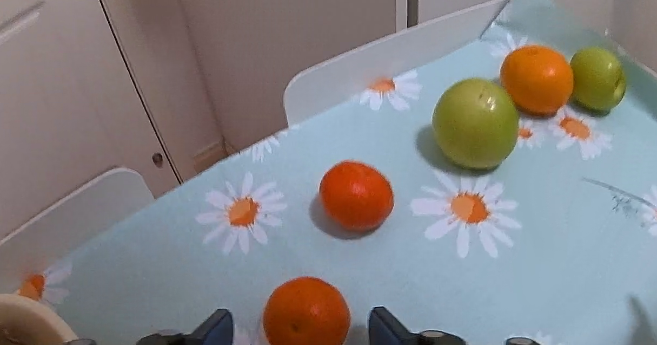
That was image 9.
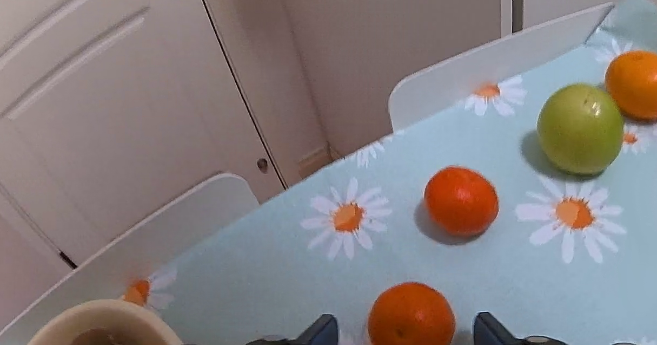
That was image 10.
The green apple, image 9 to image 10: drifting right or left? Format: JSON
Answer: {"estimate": "right"}
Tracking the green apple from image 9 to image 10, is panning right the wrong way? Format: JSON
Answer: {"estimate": "no"}
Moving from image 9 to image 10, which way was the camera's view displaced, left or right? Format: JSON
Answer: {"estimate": "left"}
